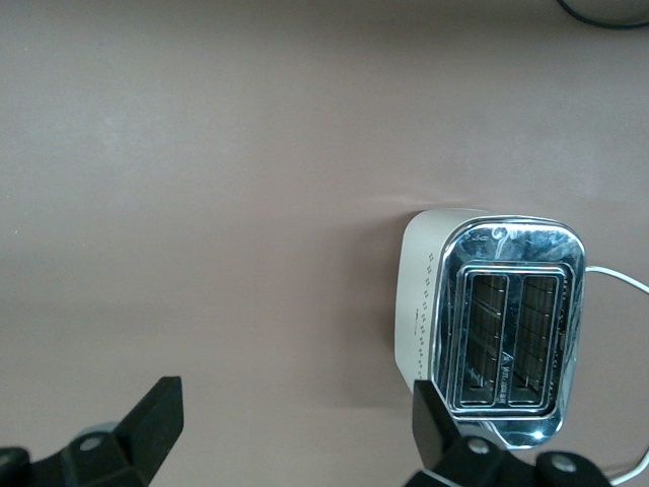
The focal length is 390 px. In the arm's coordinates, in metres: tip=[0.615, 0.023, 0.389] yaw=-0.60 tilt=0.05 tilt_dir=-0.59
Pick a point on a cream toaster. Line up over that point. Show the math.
Cream toaster: pixel (506, 324)
Spot straight below the gripper: (303, 255)
Error right in the picture: about 0.207 m
Error up in the picture: about -0.051 m
Picture right, in the arm's axes = (cos(yaw), sin(yaw)) = (cos(-0.60), sin(-0.60)) = (0.825, -0.565)
Picture up, in the arm's axes = (-sin(yaw), cos(yaw)) = (0.565, 0.825)
Move = error right * picture right + error up * picture up = 0.207 * (0.825, -0.565) + (-0.051) * (0.565, 0.825) = (0.142, -0.159) m
Target = tip + move = (0.615, 0.023) + (0.142, -0.159) = (0.757, -0.136) m
Length of the move = sqrt(0.142^2 + (-0.159)^2) = 0.213 m
Already lined up (within 0.02 m)? 0.213 >= 0.02, so no
